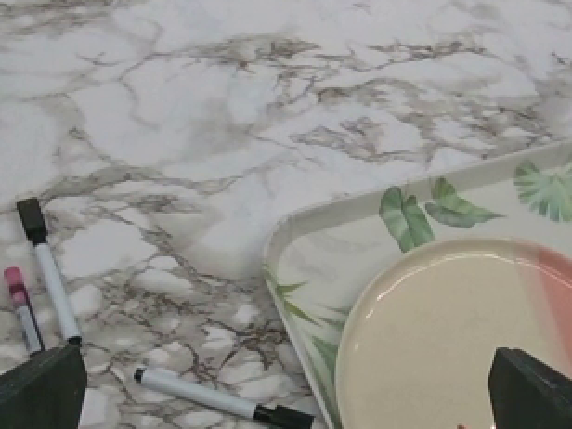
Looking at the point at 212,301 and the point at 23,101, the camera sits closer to the point at 212,301.
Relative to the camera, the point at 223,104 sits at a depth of 54.2 cm.
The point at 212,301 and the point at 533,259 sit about 21.1 cm from each other.
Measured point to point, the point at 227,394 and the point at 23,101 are 26.0 cm apart.
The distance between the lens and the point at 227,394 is 40.7 cm.
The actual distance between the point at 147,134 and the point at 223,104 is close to 6.2 cm.
